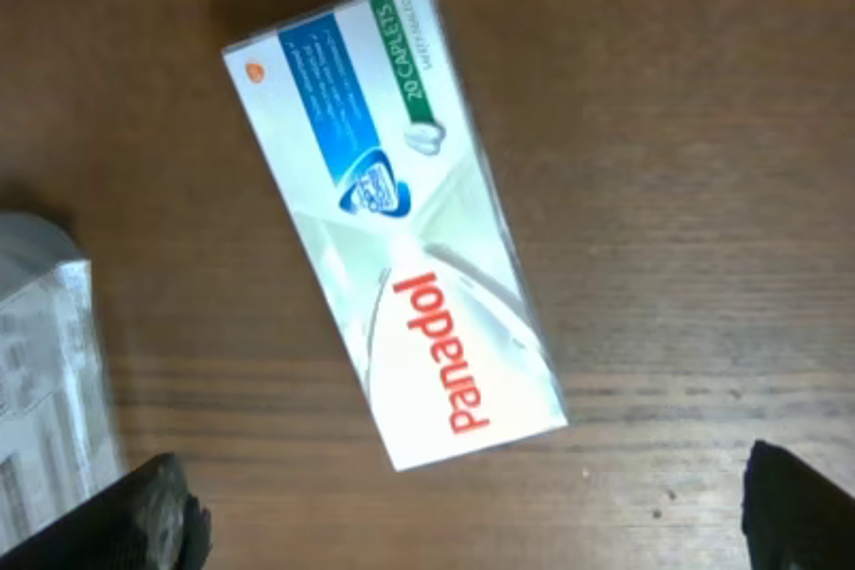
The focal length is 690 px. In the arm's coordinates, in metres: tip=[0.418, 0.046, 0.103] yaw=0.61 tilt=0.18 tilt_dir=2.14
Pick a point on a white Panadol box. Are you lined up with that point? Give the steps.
White Panadol box: at (345, 79)
Where the gripper would land: (439, 295)
Gap right in the picture ≈ -0.022 m
Gap up in the picture ≈ 0.053 m
Picture right, in the arm's axes = (cos(yaw), sin(yaw)) = (cos(0.61), sin(0.61)) = (0.820, 0.573)
Picture up, in the arm's axes = (-sin(yaw), cos(yaw)) = (-0.573, 0.820)
Move = gap right × picture right + gap up × picture up = -0.022 × (0.820, 0.573) + 0.053 × (-0.573, 0.820) = (-0.048, 0.031) m
Goal = tip + move = (0.418, 0.046) + (-0.048, 0.031) = (0.370, 0.077) m
Length of the move = √((-0.048)² + 0.031²) = 0.057 m
Lined up (within 0.02 m)? 0.057 ≥ 0.02, so no
